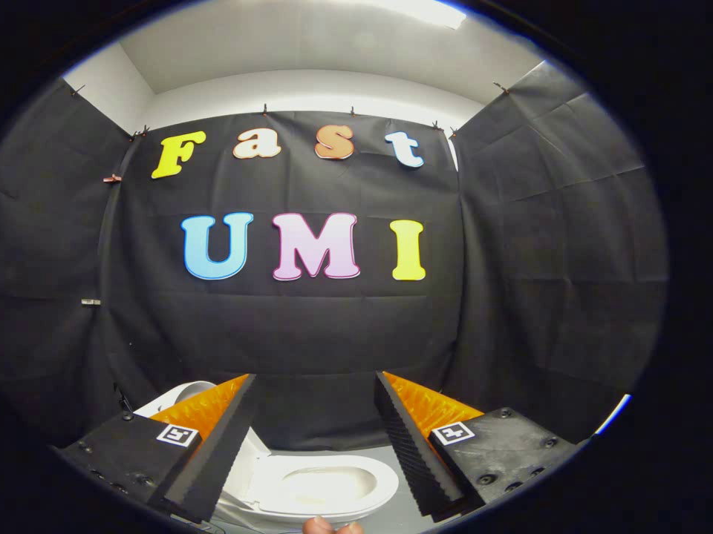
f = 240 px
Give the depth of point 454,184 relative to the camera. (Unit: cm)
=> 121.1
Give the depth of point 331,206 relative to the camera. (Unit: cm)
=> 101.2
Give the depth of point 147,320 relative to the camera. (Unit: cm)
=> 72.3
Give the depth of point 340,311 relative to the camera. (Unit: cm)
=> 95.5
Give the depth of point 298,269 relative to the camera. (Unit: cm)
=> 93.6
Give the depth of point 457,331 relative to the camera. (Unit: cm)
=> 109.5
